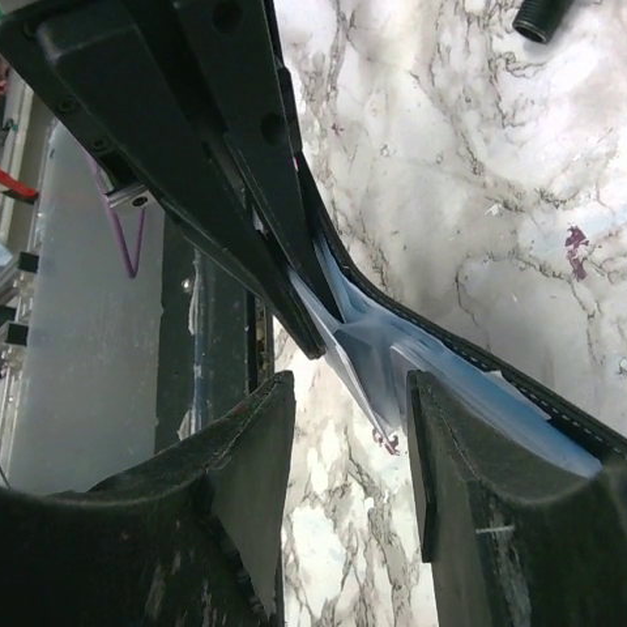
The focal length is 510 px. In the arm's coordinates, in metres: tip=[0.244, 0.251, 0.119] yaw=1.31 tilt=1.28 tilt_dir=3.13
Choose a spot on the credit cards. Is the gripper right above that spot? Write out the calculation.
Credit cards: at (371, 344)
Spot straight below the gripper: (399, 394)
Gap right in the image ≈ -0.001 m
Gap up in the image ≈ 0.014 m
Image right, in the arm's axes = (cos(yaw), sin(yaw)) = (cos(1.31), sin(1.31)) = (0.258, 0.966)
Image up, in the arm's axes = (-sin(yaw), cos(yaw)) = (-0.966, 0.258)
Move = gap right × image right + gap up × image up = -0.001 × (0.258, 0.966) + 0.014 × (-0.966, 0.258) = (-0.014, 0.003) m
New position = tip + move = (0.244, 0.251) + (-0.014, 0.003) = (0.230, 0.254) m
Distance to move = √((-0.014)² + 0.003²) = 0.014 m
Lined up (within 0.02 m)? 0.014 < 0.02, so yes
